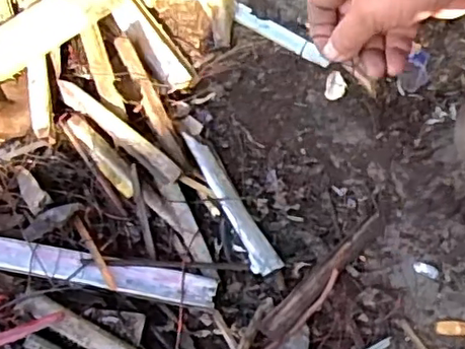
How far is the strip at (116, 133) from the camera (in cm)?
47.3
